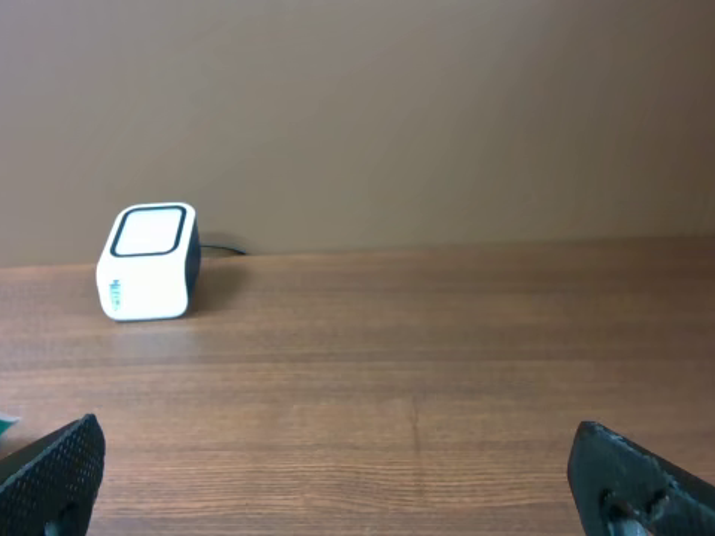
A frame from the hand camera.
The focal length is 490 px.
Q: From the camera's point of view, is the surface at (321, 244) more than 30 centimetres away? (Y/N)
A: Y
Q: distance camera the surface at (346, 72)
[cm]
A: Approx. 55.1 centimetres
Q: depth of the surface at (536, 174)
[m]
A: Approx. 0.622 metres
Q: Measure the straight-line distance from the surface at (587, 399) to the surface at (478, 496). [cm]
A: Approx. 13.6 centimetres
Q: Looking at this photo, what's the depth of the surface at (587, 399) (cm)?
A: Approx. 38.2 centimetres
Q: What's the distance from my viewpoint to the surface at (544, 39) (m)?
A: Approx. 0.552 metres
